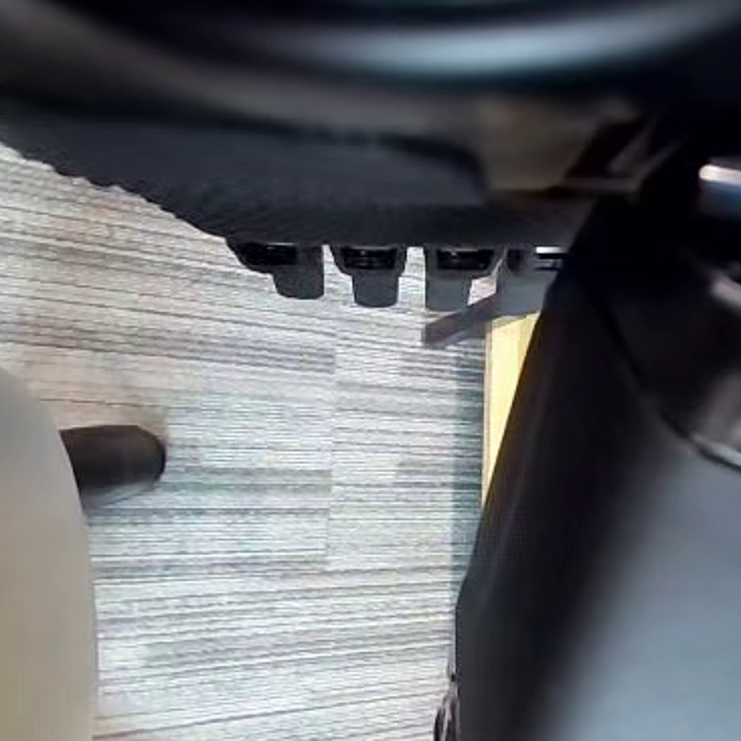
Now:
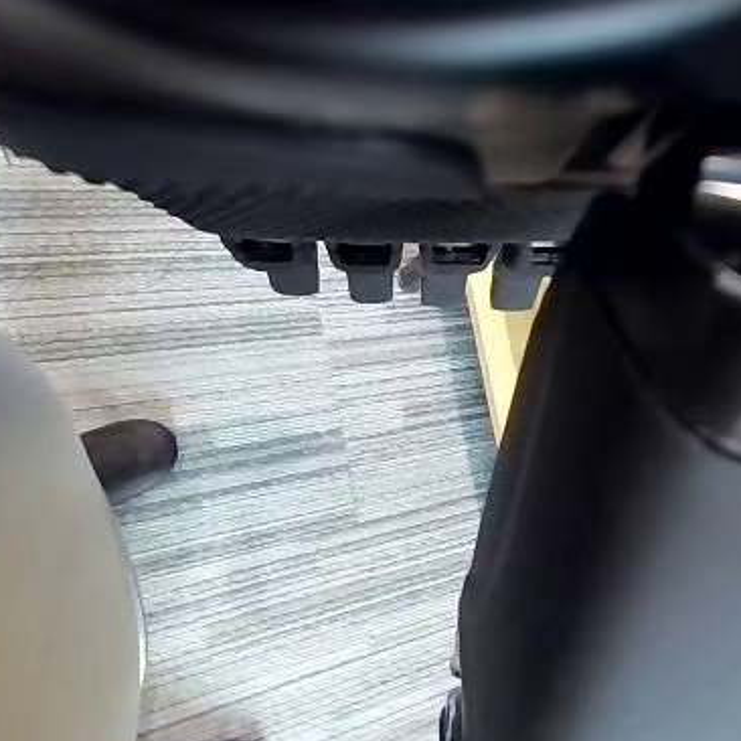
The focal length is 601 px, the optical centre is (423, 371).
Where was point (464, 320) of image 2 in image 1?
[476, 387]
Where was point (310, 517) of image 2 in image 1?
[278, 555]
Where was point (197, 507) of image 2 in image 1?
[167, 521]
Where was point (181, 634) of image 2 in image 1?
[119, 648]
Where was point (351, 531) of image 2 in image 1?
[316, 577]
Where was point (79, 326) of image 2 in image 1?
[96, 319]
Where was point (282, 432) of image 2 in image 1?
[271, 463]
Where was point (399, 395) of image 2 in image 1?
[397, 449]
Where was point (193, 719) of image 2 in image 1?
[111, 738]
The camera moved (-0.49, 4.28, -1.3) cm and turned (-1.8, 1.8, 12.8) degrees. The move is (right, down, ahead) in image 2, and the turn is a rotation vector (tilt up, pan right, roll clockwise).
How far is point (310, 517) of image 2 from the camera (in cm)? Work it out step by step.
In image 1: (278, 555)
Lens distortion: small
Corrected for the turn = (278, 555) rotated by (1.8, -1.8, -12.8) degrees = (302, 565)
Disparity in y = 565 - 517 = 48 px
Pixels from centre = 565 - 371 = 194 px
Depth = (focal length * move down - pixels from centre * move ahead) / disparity = (601 * 4.28 - 194 * (-1.3)) / 48 = (2572.28 - (-252.2)) / 48 = 2824.48 / 48 = 58.8 cm
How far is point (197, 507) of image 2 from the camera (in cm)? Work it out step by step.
In image 1: (167, 521)
Lens distortion: small
Corrected for the turn = (167, 521) rotated by (1.8, -1.8, -12.8) degrees = (185, 558)
Disparity in y = 558 - 507 = 51 px
Pixels from centre = 558 - 371 = 187 px
Depth = (focal length * move down - pixels from centre * move ahead) / disparity = (601 * 4.28 - 187 * (-1.3)) / 51 = (2572.28 - (-243.1)) / 51 = 2815.38 / 51 = 55.2 cm
